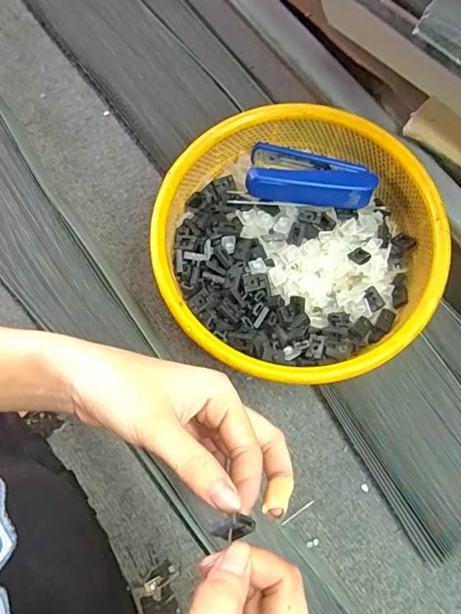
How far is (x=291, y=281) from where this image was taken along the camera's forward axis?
0.416 metres

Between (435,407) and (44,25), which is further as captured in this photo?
(44,25)

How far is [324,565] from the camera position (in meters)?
0.403

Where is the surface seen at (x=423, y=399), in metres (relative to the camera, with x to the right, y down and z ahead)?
(0.170, 0.082, 0.421)

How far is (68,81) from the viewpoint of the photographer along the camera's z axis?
1.779ft

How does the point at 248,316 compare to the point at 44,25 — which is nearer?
the point at 248,316

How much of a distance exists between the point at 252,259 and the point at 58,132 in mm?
279

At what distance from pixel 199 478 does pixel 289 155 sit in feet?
1.005

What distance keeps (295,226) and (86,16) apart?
36.1cm

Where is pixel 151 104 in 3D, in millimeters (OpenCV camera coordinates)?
(-85, -218, 515)

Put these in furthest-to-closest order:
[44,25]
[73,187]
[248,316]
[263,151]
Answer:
[44,25], [73,187], [263,151], [248,316]

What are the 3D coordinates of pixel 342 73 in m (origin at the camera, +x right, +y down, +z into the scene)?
(0.104, -0.216, 0.442)

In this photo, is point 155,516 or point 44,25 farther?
point 44,25

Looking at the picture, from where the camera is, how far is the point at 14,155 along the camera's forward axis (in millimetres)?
498

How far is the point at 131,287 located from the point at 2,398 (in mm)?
198

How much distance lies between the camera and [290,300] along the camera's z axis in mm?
405

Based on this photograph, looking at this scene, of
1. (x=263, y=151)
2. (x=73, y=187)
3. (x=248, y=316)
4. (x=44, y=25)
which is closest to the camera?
(x=248, y=316)

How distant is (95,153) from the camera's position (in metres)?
0.514

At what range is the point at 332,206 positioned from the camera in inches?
16.76

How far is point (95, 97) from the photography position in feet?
1.749

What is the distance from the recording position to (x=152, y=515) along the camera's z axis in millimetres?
411

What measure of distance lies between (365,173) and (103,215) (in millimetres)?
261

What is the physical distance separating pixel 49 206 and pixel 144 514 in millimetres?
302
